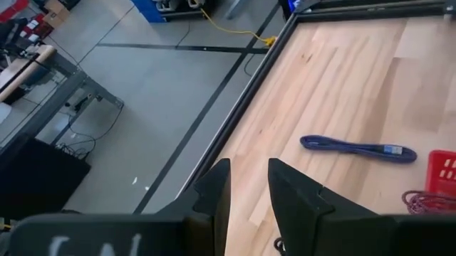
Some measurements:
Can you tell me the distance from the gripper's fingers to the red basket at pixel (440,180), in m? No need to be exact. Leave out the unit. 0.30
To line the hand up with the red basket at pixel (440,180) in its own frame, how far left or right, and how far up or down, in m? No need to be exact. 0.24 right, then 0.09 down
